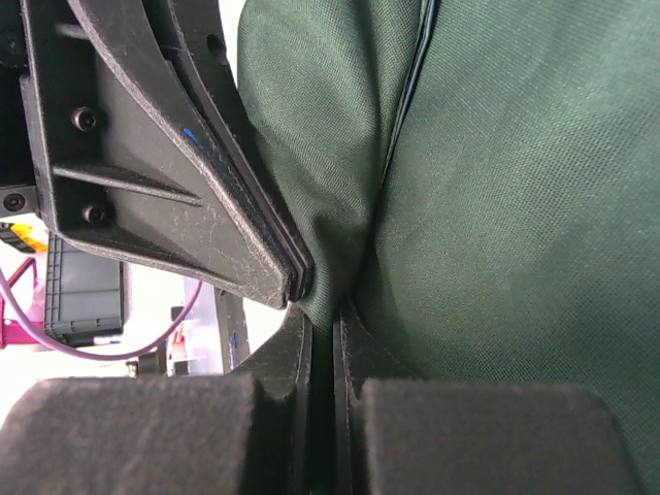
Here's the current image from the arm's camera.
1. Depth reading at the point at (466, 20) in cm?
10.0 centimeters
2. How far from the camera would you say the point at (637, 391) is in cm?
6.8 centimeters
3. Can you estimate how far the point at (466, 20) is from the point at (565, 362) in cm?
8.3 centimeters
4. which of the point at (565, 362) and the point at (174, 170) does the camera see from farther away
The point at (174, 170)
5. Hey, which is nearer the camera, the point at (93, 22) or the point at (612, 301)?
The point at (612, 301)
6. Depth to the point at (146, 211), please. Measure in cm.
12.7 centimeters
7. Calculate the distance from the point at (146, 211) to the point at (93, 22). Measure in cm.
5.2 centimeters
